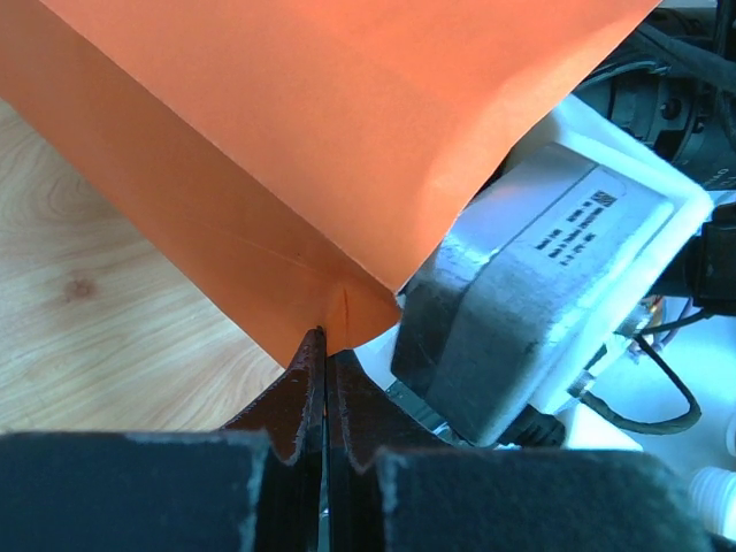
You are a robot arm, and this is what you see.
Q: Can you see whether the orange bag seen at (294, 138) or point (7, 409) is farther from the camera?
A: point (7, 409)
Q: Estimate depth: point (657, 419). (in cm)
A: 61.1
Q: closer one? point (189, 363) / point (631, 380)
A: point (189, 363)
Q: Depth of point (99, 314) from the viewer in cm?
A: 27.0
